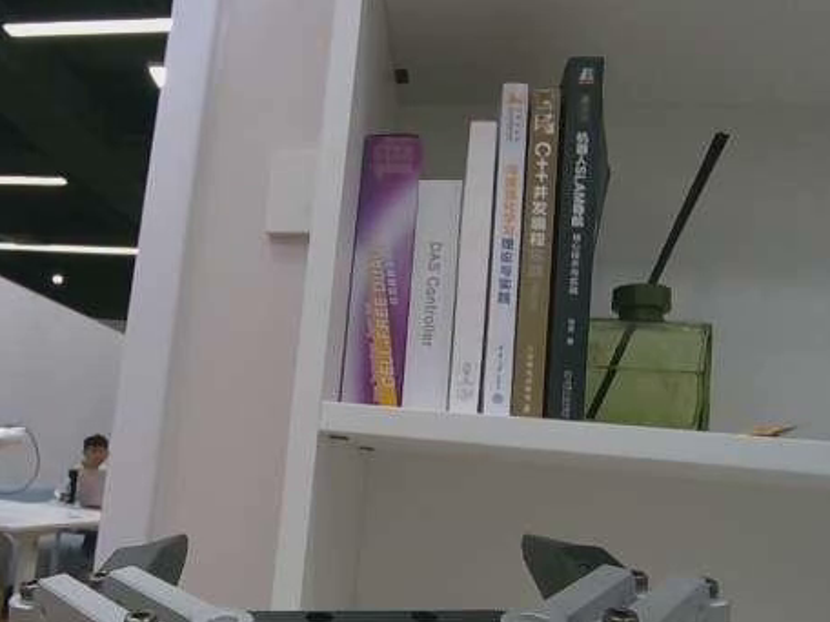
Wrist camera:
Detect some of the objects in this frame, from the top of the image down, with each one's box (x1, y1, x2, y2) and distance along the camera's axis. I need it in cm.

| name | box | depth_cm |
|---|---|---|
| black book | [544, 56, 610, 420] | 47.2 |
| white book | [482, 84, 530, 416] | 47.5 |
| brown book | [511, 89, 561, 416] | 46.0 |
| white book | [448, 120, 497, 413] | 48.3 |
| black stick | [586, 133, 730, 420] | 53.7 |
| purple book | [340, 135, 422, 406] | 50.5 |
| white book | [402, 180, 462, 411] | 48.8 |
| green glass bottle | [586, 284, 712, 429] | 50.3 |

